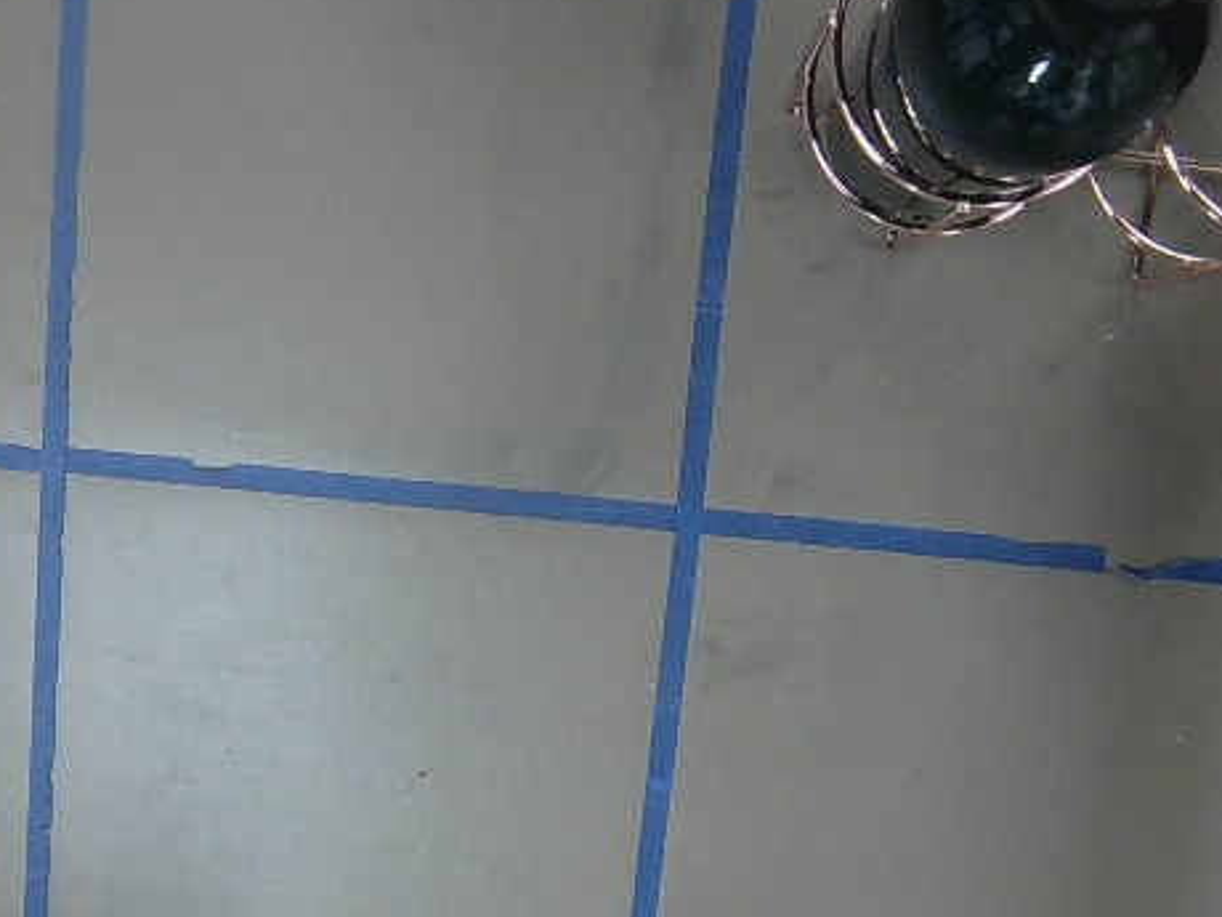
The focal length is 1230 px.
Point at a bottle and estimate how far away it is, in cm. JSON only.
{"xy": [1034, 51], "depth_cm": 26.8}
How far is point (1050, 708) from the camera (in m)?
0.460
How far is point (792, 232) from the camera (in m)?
0.443
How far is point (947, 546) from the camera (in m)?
0.454
